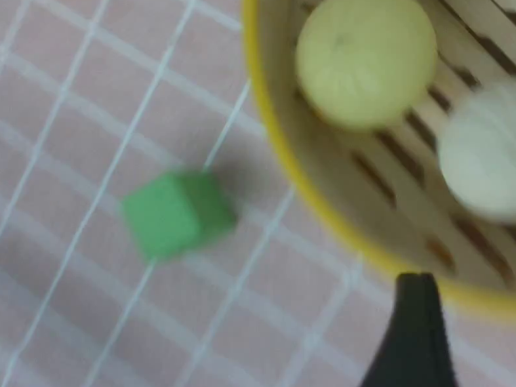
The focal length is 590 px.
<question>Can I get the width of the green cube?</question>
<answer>4.7 centimetres or so.</answer>
